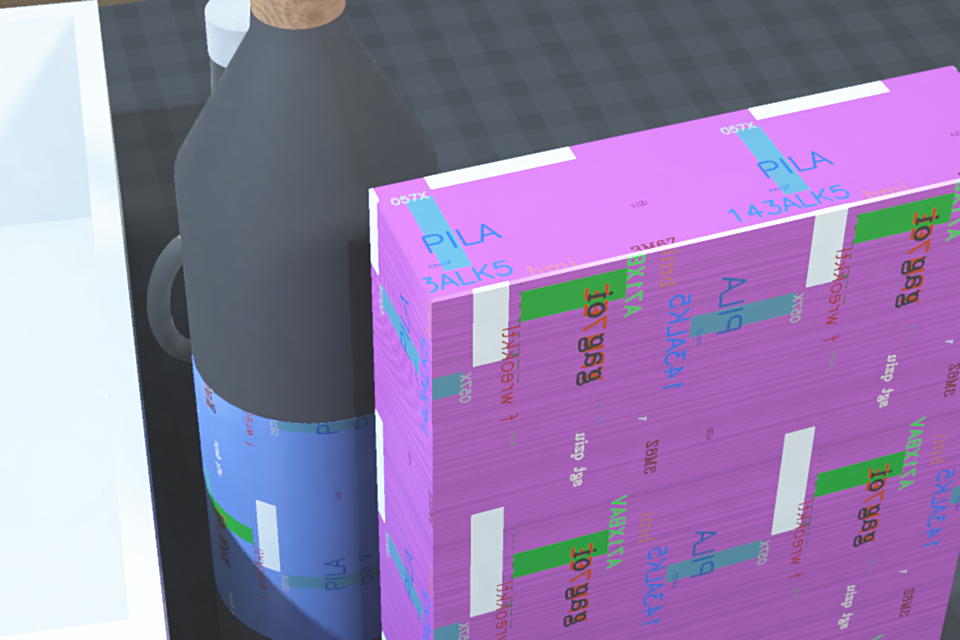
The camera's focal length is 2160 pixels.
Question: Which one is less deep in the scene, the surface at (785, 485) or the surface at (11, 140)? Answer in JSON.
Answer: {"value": "surface at (785, 485)"}

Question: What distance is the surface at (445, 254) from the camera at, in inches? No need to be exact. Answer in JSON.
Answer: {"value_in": 25}

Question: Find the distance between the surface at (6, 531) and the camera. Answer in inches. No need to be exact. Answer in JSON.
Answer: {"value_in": 36}

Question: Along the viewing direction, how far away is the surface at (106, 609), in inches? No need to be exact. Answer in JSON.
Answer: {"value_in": 34}

